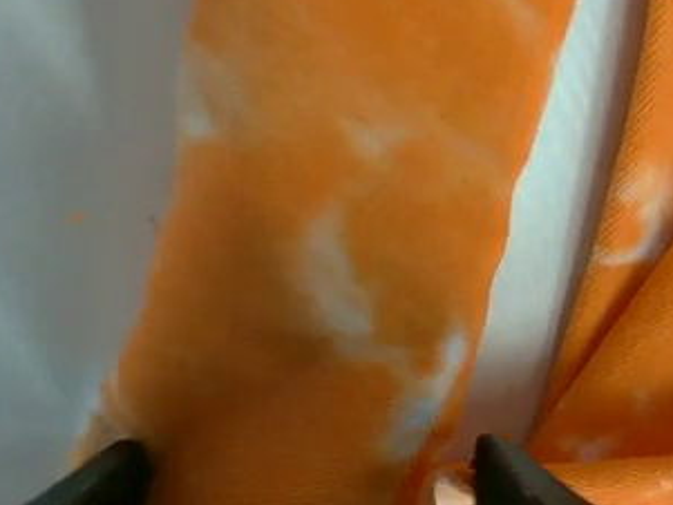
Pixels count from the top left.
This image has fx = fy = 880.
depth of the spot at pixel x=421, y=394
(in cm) 13.5 centimeters.
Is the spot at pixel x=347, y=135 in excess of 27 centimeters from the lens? No.
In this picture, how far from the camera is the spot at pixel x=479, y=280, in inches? 5.6 inches.
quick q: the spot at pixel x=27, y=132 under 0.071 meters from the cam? No.
